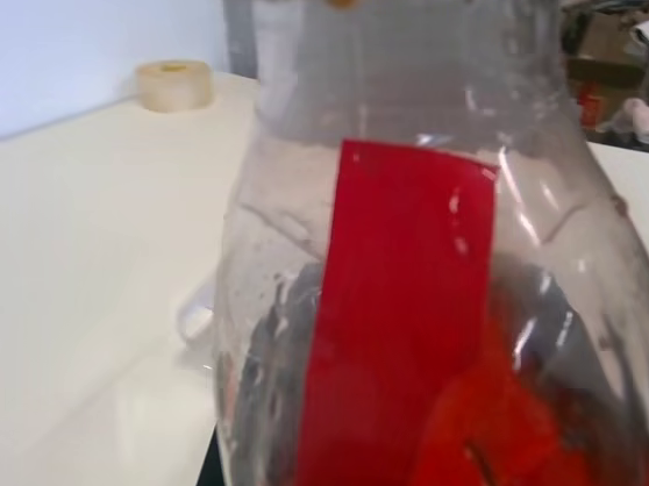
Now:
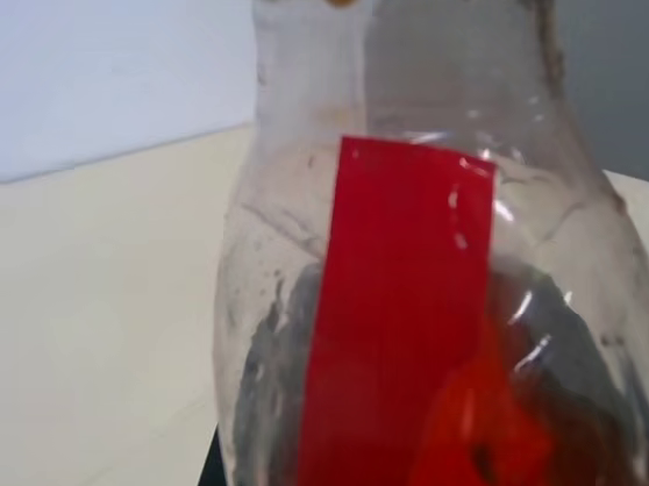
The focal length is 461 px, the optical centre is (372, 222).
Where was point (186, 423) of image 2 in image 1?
[70, 385]
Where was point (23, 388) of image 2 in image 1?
out of view
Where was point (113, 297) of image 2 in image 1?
out of view
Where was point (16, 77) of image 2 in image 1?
out of view
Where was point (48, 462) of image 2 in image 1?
out of view
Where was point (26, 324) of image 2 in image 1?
out of view
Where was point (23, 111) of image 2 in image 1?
out of view
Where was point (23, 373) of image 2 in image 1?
out of view
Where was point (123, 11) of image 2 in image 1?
out of view
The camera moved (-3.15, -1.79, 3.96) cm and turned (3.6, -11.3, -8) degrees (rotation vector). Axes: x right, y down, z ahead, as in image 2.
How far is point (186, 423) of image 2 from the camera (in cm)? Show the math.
Match in image 1: (70, 385)
Lens distortion: small
Corrected for the turn = (70, 385) rotated by (-3.6, 11.3, 8) degrees = (163, 365)
Shift in y = 365 − 423 = -58 px
Pixels from centre = 365 − 222 = 143 px
Depth = (focal length × move down − pixels from centre × move ahead) ÷ shift = (461 × (-1.79) − 143 × 3.96) ÷ (-58) = (-825.19 − 566.28) ÷ (-58) = -1391.47 ÷ (-58) = 24.0 cm
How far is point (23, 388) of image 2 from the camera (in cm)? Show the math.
Match in image 1: out of view, so can't triangulate
Estimated depth ≈ 25.1 cm
